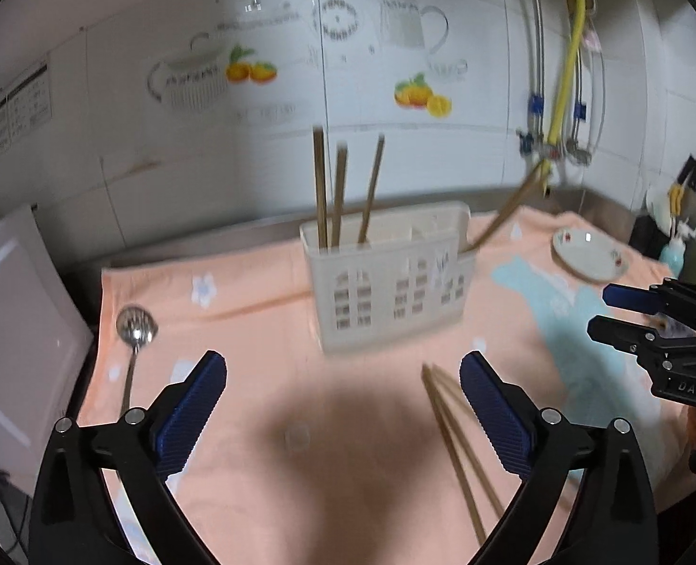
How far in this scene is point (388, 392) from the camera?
0.290 meters

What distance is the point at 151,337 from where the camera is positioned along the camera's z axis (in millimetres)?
350

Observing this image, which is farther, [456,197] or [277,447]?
[456,197]

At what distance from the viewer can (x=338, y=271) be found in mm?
261

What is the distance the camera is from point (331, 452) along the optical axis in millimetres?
237

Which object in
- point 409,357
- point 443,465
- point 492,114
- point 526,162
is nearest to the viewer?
point 443,465

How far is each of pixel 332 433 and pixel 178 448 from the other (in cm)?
21.3

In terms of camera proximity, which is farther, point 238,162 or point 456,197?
point 456,197

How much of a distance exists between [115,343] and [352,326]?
351 millimetres

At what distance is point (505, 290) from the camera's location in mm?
416

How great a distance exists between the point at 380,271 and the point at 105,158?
1.295 ft

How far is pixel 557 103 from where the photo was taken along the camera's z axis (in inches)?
15.06

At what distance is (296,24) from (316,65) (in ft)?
0.216

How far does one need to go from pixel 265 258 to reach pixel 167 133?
0.223 metres

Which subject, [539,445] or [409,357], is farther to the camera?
[409,357]

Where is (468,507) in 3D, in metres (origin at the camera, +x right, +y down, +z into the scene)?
(0.103, 0.192, 0.178)

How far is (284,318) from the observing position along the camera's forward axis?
38.9cm

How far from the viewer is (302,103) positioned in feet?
1.067

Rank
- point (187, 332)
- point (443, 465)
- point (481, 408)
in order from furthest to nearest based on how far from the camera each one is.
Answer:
point (187, 332) → point (443, 465) → point (481, 408)

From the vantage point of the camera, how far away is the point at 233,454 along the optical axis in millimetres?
230

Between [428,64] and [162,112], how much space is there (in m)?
0.374

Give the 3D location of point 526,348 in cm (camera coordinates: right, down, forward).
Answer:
(22.8, 8.6, 31.8)

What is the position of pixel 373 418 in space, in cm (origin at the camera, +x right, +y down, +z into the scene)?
(2.5, 13.3, 26.5)
